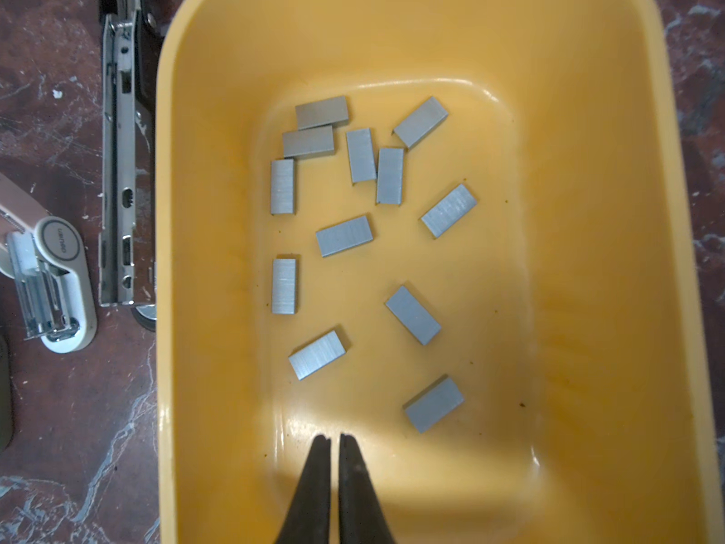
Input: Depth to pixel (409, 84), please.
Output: ~16.5 centimeters.
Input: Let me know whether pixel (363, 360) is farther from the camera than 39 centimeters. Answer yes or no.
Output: No.
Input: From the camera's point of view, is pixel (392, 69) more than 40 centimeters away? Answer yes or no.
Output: No.
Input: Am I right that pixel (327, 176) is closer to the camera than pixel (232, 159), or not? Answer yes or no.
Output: No.
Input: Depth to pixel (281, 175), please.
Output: ~15.7 centimeters.
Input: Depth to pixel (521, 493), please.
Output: ~15.5 centimeters.
